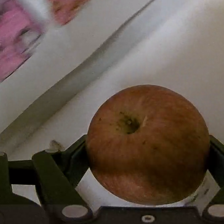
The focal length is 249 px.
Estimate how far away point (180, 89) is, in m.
0.227
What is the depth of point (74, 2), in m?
0.196
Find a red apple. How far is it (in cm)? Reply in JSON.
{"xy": [148, 148], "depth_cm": 10.3}
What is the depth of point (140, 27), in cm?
26.7
